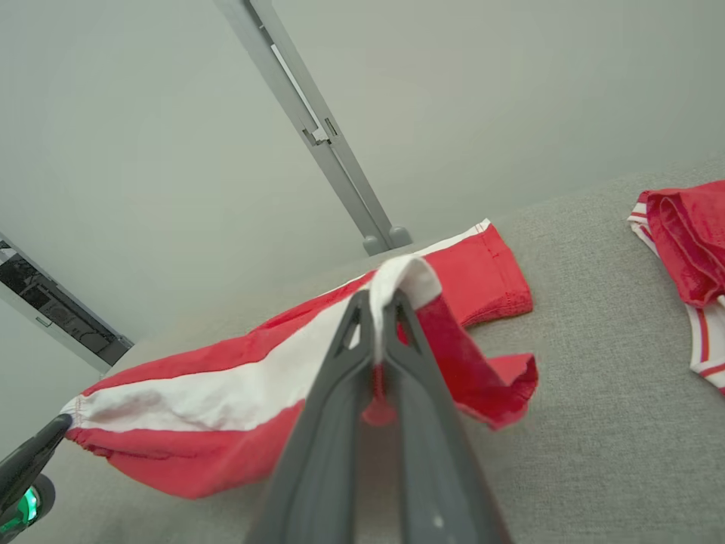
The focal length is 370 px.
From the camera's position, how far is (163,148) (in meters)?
0.81

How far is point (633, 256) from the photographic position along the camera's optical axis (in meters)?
0.29

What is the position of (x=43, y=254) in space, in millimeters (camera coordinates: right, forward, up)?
(-971, 1117, 54)

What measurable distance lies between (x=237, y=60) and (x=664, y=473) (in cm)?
78.4

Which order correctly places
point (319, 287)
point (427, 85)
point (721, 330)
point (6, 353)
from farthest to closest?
point (6, 353)
point (427, 85)
point (319, 287)
point (721, 330)

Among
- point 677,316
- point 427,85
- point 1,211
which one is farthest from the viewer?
point 1,211

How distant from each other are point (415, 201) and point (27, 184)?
1.01 metres

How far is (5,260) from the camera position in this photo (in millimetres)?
1135

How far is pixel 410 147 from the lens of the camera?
707mm

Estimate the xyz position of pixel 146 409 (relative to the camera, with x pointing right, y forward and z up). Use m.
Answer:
(-0.140, 0.241, -0.089)

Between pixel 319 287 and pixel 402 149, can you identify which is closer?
pixel 319 287

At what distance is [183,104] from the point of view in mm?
739

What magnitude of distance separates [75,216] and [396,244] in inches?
33.99

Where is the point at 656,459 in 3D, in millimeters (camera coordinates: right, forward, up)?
(151, 185, -96)

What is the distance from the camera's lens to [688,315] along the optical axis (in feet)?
0.76

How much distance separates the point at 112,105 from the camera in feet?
2.52

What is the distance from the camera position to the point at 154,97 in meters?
0.74

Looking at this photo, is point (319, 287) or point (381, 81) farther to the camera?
point (381, 81)

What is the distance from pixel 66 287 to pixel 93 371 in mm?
350

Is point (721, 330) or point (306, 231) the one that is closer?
point (721, 330)

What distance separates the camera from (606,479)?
19.0 centimetres

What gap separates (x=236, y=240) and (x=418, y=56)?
59.4 centimetres

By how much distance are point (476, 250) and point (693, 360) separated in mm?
190
